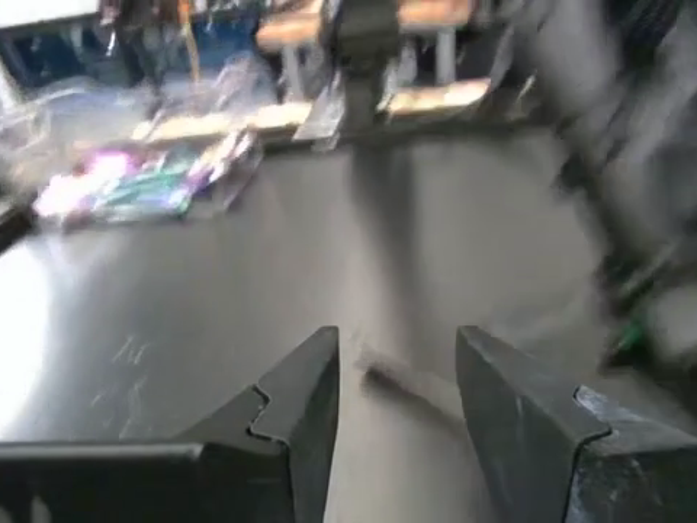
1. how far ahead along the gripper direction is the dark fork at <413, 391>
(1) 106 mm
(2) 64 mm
(1) 106 mm
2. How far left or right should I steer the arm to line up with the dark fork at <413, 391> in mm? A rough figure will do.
Right by 18 mm.
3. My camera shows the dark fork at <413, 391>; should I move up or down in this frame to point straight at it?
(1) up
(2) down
(2) down
